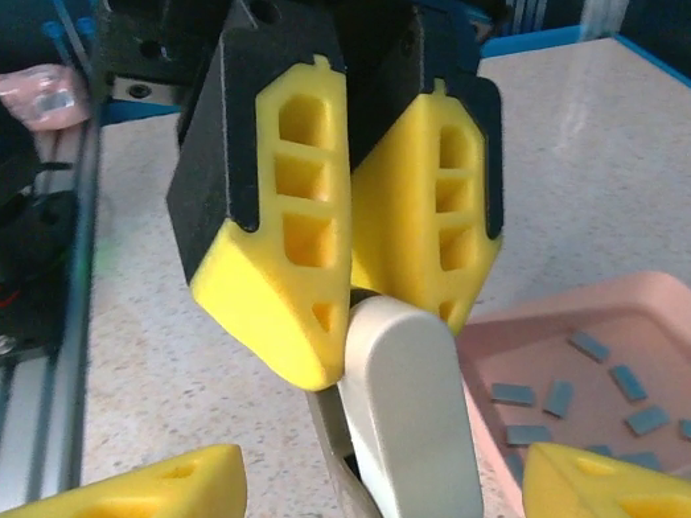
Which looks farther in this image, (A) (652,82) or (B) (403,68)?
(A) (652,82)

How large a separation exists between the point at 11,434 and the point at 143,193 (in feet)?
0.851

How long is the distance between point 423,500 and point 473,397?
0.250m

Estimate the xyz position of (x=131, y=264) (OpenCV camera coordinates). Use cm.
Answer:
(-18.6, 0.6, 46.1)

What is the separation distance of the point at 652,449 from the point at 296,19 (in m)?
0.330

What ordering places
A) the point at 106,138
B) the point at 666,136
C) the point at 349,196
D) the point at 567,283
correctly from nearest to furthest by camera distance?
the point at 349,196
the point at 567,283
the point at 666,136
the point at 106,138

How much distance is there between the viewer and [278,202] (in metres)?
0.099

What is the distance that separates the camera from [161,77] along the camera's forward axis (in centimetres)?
13.2

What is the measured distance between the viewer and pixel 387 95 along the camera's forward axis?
0.132 metres

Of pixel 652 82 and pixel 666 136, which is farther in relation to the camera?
pixel 652 82

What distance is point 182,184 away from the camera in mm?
116

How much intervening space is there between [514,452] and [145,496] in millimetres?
290

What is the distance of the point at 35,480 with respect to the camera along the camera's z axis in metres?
0.327

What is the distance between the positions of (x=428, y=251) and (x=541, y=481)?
54mm

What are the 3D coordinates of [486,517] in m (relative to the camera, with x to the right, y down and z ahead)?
(0.082, 0.150, 0.290)

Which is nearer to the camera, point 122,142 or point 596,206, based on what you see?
point 596,206

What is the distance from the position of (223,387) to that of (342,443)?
264 millimetres

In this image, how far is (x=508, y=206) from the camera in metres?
0.486

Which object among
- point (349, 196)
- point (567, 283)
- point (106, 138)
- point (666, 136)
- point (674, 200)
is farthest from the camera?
point (106, 138)

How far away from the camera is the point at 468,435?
0.348ft

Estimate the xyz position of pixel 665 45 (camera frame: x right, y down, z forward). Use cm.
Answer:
(44.7, -29.8, 70.1)

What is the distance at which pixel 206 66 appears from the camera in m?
0.123

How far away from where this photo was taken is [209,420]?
34.8 centimetres
